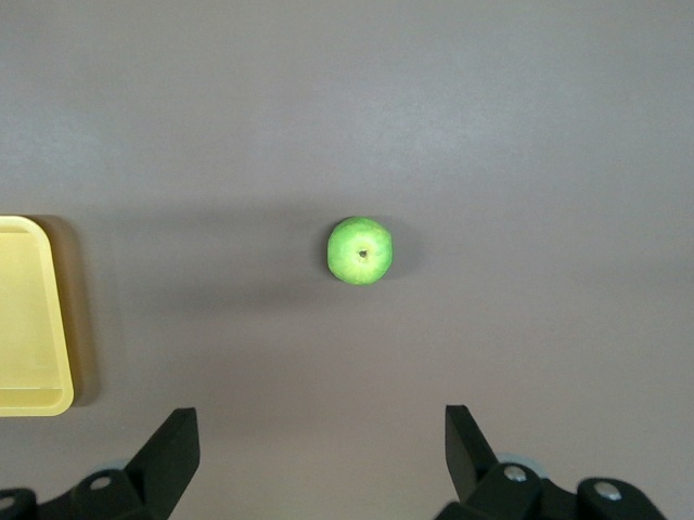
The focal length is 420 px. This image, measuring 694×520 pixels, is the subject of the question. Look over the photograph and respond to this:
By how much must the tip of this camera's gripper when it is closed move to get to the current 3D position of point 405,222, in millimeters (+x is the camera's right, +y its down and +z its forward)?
(79, -108, 354)

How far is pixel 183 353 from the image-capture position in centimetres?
55.8

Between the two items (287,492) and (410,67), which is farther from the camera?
(287,492)

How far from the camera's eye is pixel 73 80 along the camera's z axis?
0.48 metres

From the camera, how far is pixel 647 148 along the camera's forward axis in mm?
496

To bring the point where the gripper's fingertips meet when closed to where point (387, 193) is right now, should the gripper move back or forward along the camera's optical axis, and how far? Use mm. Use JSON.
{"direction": "forward", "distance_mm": 346}

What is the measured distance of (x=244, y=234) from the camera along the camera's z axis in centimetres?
52.2

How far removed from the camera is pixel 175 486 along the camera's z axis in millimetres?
130

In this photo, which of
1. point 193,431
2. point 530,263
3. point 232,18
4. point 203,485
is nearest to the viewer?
point 193,431

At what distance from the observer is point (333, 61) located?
1.560ft

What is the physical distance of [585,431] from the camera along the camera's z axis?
0.58 m

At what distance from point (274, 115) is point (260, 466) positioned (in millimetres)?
479

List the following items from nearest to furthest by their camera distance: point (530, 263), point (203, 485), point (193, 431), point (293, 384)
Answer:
point (193, 431), point (530, 263), point (293, 384), point (203, 485)

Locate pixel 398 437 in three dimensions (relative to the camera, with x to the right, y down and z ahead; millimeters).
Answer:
(69, 246, 586)

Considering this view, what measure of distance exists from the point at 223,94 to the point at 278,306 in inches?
10.37

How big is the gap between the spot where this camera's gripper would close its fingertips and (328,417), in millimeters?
444

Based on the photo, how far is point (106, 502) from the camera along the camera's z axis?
0.314ft

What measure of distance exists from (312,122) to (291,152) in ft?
0.14

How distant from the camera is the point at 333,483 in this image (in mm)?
604

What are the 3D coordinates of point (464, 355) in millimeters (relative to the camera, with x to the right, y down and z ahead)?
(153, 125, 557)

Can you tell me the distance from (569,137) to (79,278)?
0.63 metres

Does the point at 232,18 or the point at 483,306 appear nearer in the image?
the point at 232,18

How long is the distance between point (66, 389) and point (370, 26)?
1.915ft

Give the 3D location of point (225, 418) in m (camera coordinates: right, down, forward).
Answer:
(-0.173, 0.218, 0.580)

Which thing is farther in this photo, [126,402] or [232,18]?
[126,402]

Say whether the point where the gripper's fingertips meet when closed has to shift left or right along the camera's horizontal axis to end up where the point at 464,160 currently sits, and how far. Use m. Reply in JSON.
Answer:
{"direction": "right", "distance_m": 0.148}

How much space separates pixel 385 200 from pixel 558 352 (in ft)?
1.01
